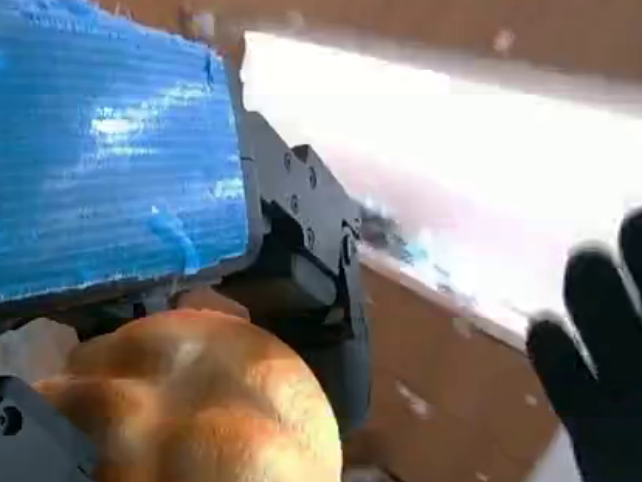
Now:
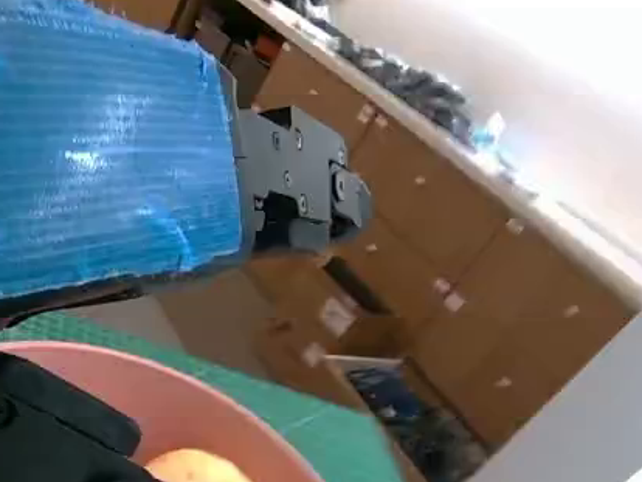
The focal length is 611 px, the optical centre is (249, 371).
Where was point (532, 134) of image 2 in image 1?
[459, 244]
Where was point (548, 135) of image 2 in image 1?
[473, 243]
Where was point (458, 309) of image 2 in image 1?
[423, 412]
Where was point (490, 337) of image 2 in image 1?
[459, 435]
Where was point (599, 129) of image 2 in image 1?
[517, 233]
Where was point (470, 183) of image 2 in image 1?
[412, 295]
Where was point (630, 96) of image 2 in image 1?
[537, 202]
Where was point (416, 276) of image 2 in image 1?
[378, 387]
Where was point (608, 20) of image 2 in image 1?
[502, 143]
